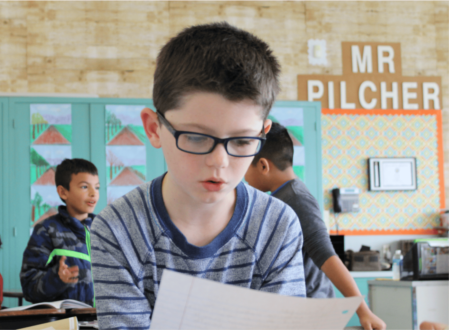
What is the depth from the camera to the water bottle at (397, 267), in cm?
330.9
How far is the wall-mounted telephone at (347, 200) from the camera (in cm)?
455.1
